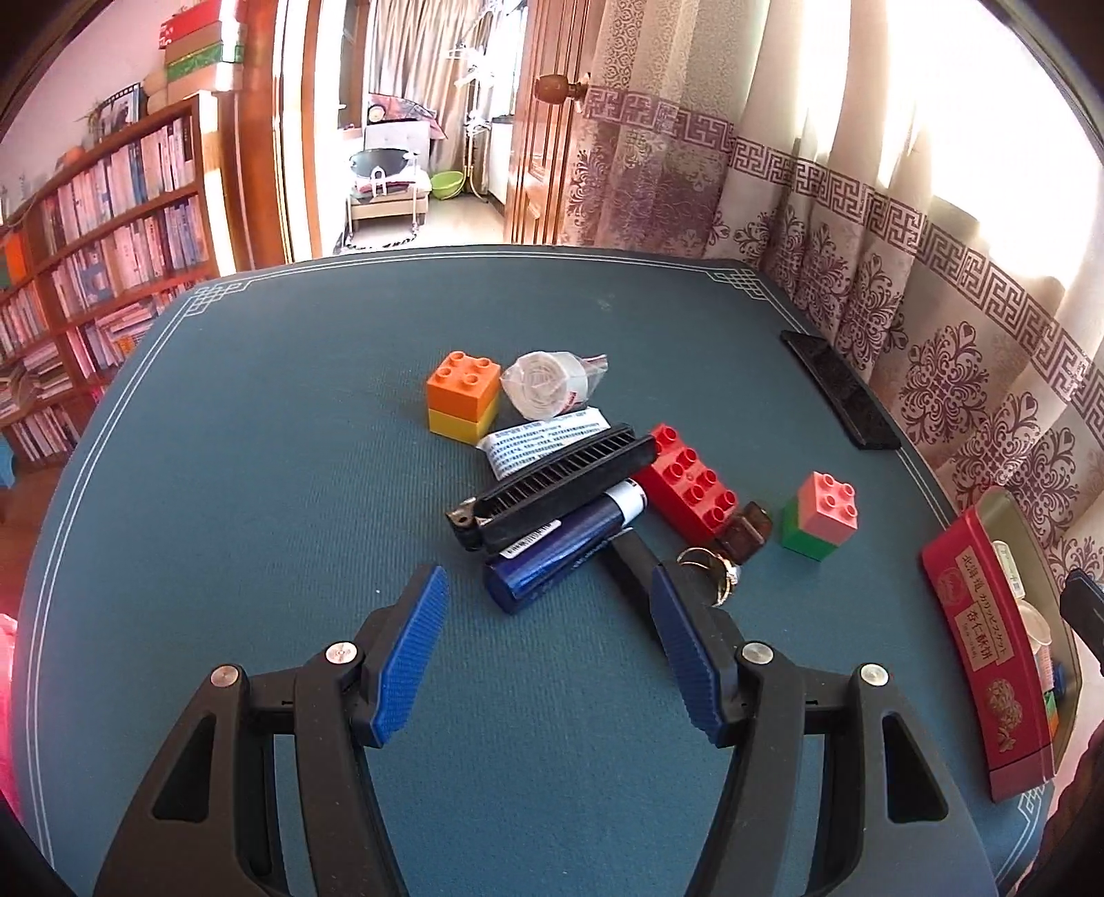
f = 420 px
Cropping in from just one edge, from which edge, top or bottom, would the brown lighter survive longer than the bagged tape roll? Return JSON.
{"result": "top"}
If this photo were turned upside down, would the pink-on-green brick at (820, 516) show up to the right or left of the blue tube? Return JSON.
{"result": "left"}
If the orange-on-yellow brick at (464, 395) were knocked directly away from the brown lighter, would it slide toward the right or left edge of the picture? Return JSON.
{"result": "left"}
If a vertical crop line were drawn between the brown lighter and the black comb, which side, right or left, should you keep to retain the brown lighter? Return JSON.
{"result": "right"}
